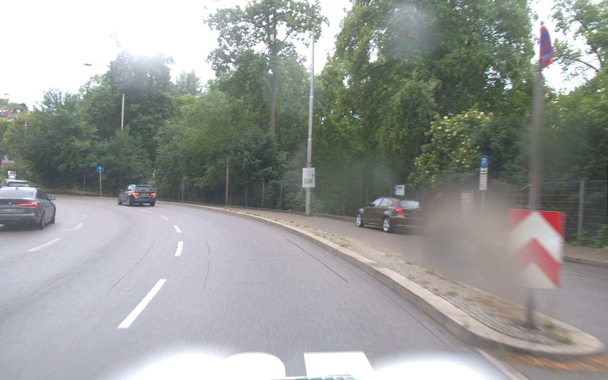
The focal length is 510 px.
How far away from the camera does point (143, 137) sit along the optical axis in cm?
6349

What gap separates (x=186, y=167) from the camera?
49932mm

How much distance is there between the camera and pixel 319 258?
11294 mm

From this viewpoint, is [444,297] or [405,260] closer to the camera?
[444,297]

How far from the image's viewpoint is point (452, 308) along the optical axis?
600 centimetres

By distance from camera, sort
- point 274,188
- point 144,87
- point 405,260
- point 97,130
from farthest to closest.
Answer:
point 144,87 → point 97,130 → point 274,188 → point 405,260

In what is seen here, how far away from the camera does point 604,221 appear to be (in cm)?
1692

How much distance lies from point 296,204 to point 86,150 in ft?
109

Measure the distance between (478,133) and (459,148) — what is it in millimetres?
1475

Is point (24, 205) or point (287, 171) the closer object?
point (24, 205)

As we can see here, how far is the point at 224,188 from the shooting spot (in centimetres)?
4836

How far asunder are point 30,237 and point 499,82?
22.5 metres

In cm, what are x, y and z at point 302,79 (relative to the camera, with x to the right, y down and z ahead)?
(-68, -1038, 5184)

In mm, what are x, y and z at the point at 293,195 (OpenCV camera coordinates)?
(-1149, 636, 38186)

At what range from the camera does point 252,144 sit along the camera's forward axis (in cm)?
4189

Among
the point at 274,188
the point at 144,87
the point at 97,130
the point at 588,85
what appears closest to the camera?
the point at 274,188

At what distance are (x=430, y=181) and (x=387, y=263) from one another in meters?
14.9

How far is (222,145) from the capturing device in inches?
1683

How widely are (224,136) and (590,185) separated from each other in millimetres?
32952

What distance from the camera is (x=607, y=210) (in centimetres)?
1705

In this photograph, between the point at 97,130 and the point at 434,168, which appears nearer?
the point at 434,168

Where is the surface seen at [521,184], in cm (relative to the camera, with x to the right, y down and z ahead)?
(831, -9, 1998)

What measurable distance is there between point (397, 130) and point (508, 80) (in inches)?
333
